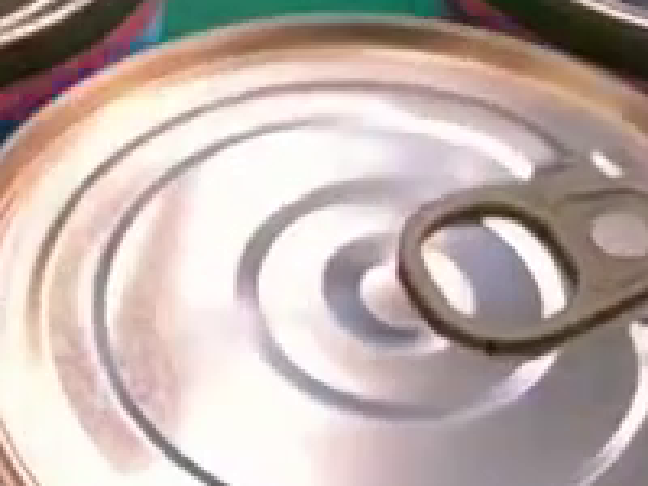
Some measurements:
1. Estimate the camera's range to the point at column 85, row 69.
14.0 cm
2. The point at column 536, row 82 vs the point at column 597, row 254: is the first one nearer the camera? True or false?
False
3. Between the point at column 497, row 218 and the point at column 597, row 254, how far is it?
1.0 cm
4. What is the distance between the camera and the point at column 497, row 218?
10.7 cm
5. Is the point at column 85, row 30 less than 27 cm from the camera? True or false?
True
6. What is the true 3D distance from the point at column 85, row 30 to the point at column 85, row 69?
0.5 cm
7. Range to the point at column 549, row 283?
10.2 cm
